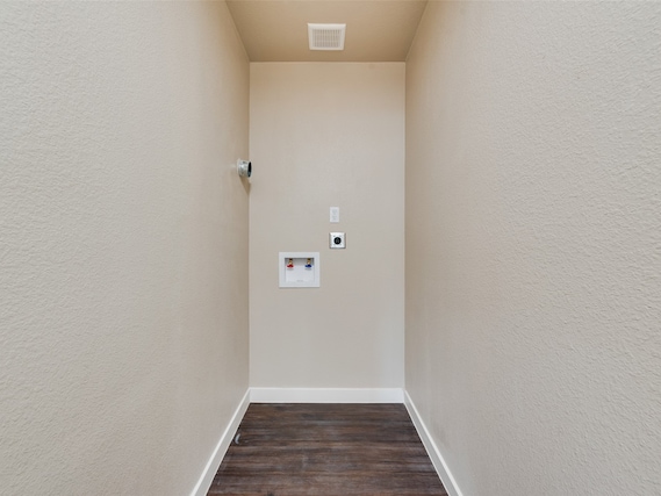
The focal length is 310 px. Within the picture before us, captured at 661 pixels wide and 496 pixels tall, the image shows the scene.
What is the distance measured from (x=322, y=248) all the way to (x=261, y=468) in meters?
1.34

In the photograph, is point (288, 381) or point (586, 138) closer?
point (586, 138)

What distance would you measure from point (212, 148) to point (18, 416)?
1.23 meters

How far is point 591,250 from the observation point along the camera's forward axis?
0.64m

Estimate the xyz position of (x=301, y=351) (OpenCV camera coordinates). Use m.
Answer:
(-0.21, 0.75, 2.24)

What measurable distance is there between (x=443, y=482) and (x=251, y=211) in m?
1.92

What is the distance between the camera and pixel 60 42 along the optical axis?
654mm

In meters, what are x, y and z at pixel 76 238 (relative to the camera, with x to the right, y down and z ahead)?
(-0.58, -0.02, 0.70)

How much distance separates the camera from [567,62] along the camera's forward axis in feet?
2.29

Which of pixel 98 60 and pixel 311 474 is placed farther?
pixel 311 474

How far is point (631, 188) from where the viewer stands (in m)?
0.56

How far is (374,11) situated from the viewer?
1.72m

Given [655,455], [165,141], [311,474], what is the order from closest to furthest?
[655,455] → [165,141] → [311,474]

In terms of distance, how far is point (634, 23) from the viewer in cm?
55

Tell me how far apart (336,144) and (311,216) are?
55 centimetres

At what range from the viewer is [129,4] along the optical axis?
0.87 meters

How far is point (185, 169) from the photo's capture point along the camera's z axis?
4.03 feet

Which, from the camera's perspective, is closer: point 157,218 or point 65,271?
point 65,271

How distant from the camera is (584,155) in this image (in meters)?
0.65

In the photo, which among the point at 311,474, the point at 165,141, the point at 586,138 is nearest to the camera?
the point at 586,138

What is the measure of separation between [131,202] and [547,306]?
1.16 metres

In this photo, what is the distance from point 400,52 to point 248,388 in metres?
2.57

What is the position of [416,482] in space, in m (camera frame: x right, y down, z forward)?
(0.41, 1.13, 1.48)
